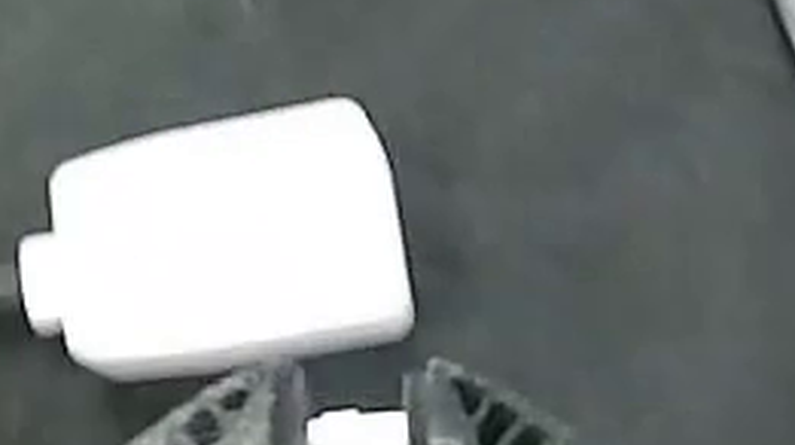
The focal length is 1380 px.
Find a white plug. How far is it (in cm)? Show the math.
Location: (236, 242)
Edge pixels: (23, 279), (398, 213)
Span in pixels = √((398 - 23)² + (279 - 213)²) = 381 px
Real span ≈ 5.8 cm
Distance from the camera = focal length · real span / span in pixels = 1380 · 5.8 / 381 = 21.0 cm
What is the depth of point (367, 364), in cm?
21.1
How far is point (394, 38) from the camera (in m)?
0.225
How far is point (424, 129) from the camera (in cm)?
22.0
